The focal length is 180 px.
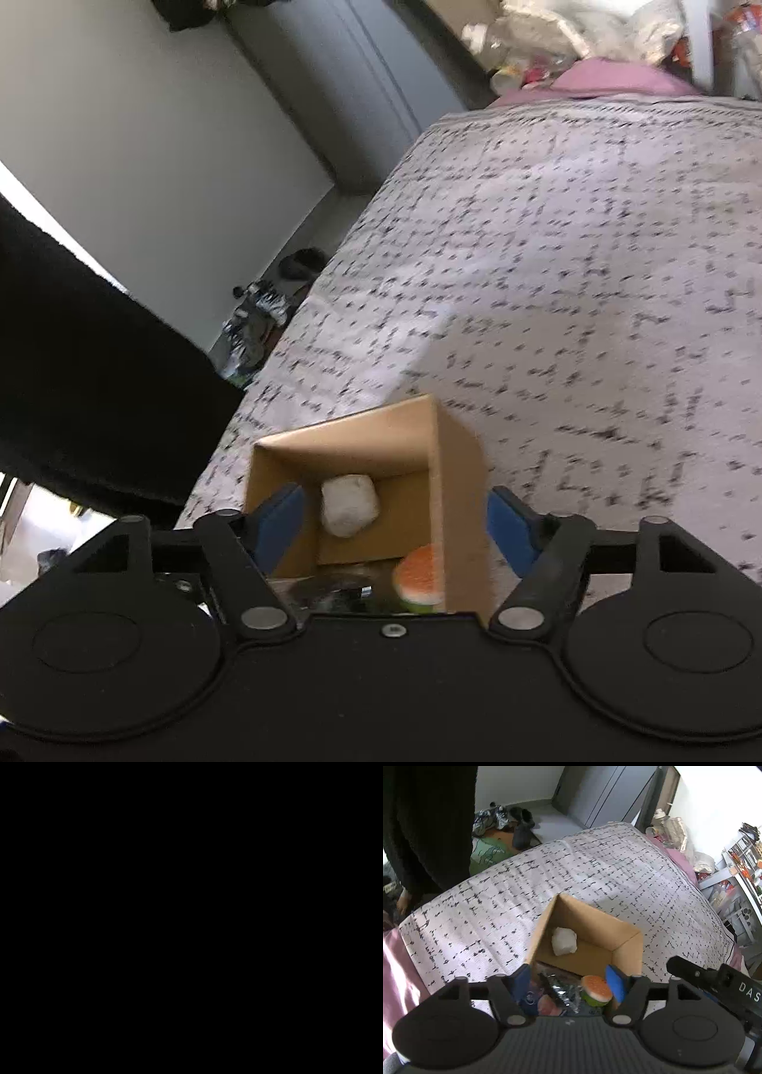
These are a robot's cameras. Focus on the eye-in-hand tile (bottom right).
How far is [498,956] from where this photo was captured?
0.896ft

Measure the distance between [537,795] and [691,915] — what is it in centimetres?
148.1

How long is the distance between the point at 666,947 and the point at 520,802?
1452 millimetres

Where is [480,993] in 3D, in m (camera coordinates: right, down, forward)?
(-0.049, 0.039, 0.082)

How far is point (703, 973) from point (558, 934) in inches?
8.88

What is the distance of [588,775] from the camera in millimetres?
1101

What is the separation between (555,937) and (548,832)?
3.761 feet

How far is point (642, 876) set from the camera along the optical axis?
529 mm

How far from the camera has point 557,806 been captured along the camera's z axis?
4.744 feet

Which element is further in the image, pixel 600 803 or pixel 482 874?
pixel 600 803

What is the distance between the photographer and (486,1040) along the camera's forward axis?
0.144 ft

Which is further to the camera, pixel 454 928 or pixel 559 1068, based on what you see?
pixel 454 928

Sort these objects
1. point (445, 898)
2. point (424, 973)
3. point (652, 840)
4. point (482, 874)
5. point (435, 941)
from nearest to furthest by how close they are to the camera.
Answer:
point (424, 973), point (435, 941), point (445, 898), point (482, 874), point (652, 840)

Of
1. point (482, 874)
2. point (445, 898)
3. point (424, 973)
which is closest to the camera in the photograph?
point (424, 973)

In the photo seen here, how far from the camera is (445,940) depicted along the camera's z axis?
0.241m

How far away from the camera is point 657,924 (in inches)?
17.11

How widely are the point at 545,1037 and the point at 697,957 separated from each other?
538 mm

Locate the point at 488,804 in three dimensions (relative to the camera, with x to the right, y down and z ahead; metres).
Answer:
(-0.602, -0.844, 1.004)

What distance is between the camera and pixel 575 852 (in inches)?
17.86

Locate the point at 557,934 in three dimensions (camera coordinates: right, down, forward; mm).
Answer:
(-25, 23, 296)

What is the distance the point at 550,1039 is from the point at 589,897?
36.8 cm

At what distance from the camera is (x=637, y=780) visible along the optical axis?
3.014 ft

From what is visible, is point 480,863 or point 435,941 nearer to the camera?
point 435,941
